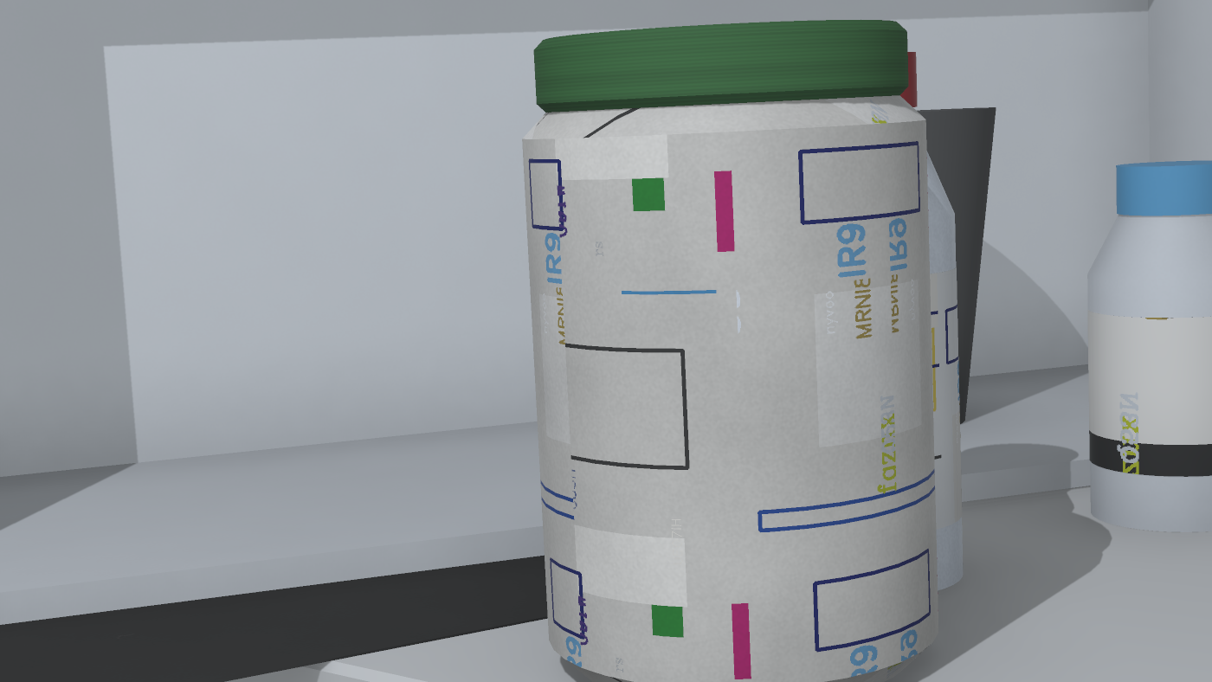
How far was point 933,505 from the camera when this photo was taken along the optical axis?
0.37 meters

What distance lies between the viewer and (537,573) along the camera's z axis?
46.2 centimetres

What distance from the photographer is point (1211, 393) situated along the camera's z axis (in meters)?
0.47

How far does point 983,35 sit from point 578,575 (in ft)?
1.28

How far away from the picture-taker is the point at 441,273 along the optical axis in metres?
0.63

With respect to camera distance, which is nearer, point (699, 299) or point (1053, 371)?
point (699, 299)

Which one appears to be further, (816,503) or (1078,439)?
(1078,439)

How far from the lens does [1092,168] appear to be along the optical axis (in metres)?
0.70

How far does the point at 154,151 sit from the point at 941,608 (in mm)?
313

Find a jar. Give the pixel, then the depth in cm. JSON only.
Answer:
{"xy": [733, 352], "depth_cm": 33.7}

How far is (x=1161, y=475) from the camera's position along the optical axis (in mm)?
474

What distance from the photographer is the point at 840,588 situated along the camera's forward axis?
13.64 inches

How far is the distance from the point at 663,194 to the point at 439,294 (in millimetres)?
299

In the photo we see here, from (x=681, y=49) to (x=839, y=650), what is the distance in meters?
0.12

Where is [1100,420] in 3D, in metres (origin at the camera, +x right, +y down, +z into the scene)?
(0.135, 0.022, 0.487)

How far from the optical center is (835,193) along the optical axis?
1.107ft

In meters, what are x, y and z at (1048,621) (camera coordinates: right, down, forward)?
(0.099, 0.063, 0.400)

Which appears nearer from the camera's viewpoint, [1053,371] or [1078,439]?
[1078,439]
